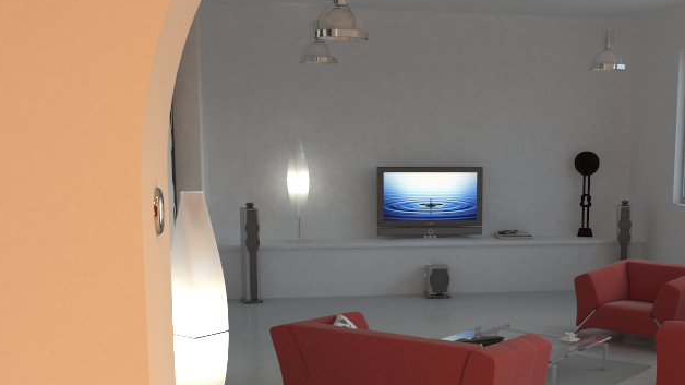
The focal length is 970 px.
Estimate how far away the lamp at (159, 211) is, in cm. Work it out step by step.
Opposite edges: (158, 188), (159, 234)
True span ≈ 10.1 cm
Span in the image = √((159 − 158)² + (234 − 188)²) = 46 px
Distance = focal length × true span ÷ span in the image = 970 × 10.1 ÷ 46 = 213.0 cm
